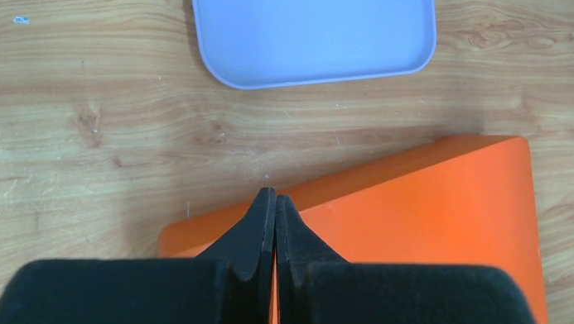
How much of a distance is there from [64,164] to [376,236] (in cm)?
22.7

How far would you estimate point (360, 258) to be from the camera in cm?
26.0

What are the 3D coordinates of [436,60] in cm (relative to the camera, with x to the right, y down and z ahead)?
(14.8, -10.0, 35.4)

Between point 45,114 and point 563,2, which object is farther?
point 563,2

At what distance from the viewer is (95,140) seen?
0.249 meters

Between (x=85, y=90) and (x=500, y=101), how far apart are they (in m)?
0.402

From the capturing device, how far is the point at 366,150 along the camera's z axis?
333mm

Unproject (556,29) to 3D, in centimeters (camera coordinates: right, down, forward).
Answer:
(31.0, -15.3, 41.4)

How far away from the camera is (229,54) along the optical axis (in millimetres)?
276

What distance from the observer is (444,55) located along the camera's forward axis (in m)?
0.357

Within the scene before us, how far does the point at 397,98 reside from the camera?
341mm

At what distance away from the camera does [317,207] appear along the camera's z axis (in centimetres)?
24.4

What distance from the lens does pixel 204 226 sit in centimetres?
25.3

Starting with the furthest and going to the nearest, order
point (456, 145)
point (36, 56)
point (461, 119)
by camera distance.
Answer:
point (461, 119), point (456, 145), point (36, 56)

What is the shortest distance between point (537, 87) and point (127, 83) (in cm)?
43.2

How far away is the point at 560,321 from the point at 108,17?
0.605 m

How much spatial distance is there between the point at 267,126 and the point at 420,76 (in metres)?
0.164

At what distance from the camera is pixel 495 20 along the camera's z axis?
0.378 m

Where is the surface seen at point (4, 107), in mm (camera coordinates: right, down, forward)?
(-187, -36, 227)

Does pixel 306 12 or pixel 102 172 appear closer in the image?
pixel 102 172

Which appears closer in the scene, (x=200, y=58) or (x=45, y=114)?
(x=45, y=114)

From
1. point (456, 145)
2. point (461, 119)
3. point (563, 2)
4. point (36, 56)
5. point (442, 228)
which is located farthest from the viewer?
point (563, 2)

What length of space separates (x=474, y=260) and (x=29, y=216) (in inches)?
13.39
